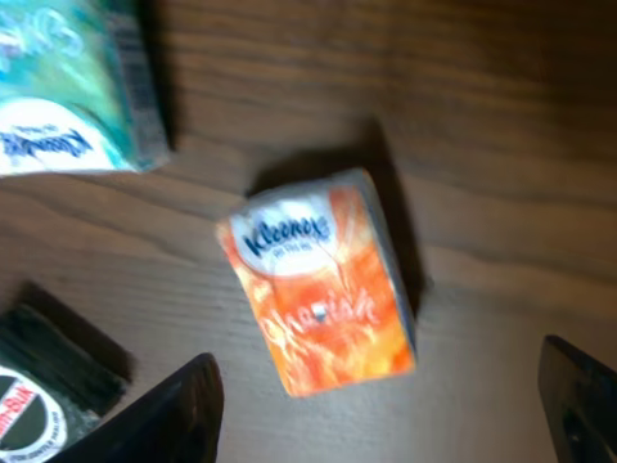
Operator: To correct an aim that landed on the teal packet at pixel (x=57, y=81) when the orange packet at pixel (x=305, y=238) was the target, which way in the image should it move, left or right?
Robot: right
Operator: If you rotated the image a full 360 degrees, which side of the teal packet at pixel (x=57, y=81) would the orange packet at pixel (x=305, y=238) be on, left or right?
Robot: right
